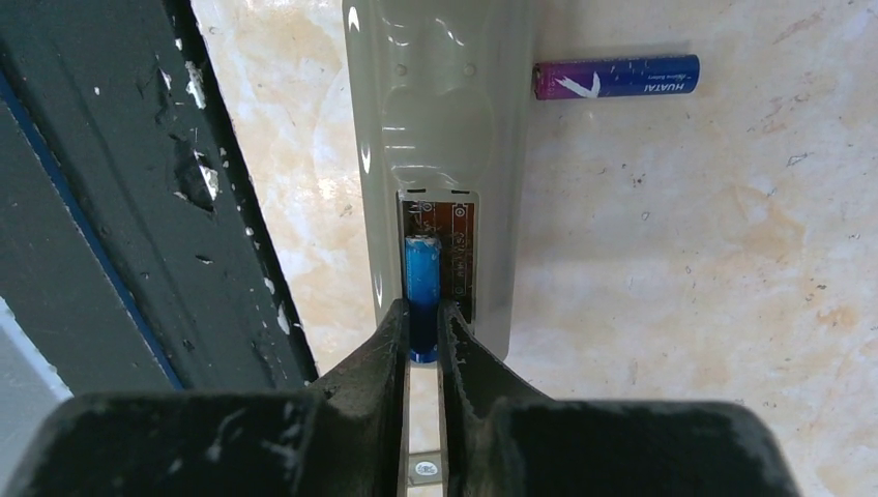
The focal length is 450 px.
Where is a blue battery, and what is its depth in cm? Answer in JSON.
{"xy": [421, 245], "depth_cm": 13.3}
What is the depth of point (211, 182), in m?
0.15
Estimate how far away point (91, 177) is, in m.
0.16
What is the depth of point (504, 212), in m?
0.14
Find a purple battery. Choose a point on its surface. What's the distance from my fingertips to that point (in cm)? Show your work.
Where the fingertips would meet: at (427, 313), depth ~ 14.9 cm
Purple battery: at (632, 77), depth ~ 12.1 cm
Ahead = object depth - fingertip depth = 12.1 - 14.9 = -2.8 cm
Right of the fingertips ~ 5.7 cm
Down from the fingertips ~ -6.8 cm
Straight-line distance = sqrt(ahead**2 + right**2 + down**2) = sqrt((-2.8)**2 + 5.7**2 + (-6.8)**2) = 9.3 cm
